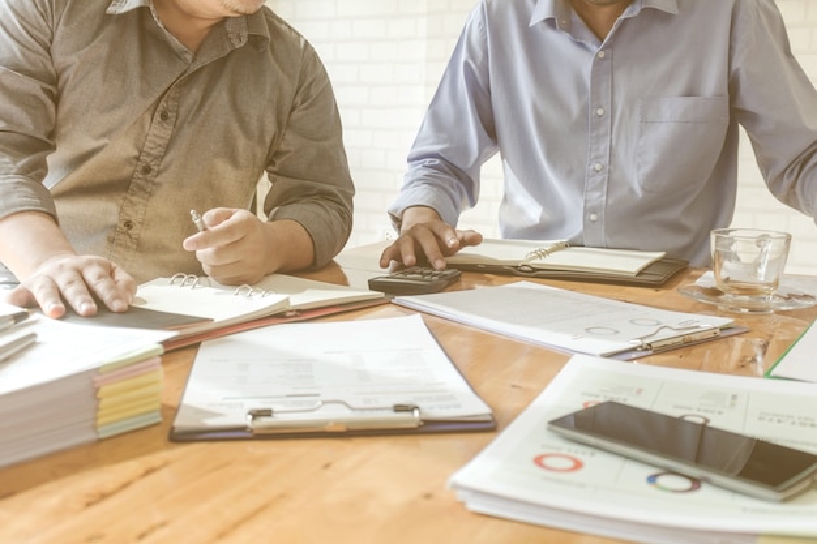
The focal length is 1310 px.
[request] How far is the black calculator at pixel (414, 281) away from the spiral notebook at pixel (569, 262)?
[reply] Roughly 8.1 inches.
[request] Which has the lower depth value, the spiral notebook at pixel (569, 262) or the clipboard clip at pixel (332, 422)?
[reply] The clipboard clip.
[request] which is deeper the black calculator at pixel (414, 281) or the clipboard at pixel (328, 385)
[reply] The black calculator.
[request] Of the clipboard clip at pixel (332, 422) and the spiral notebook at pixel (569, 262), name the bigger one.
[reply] The spiral notebook.
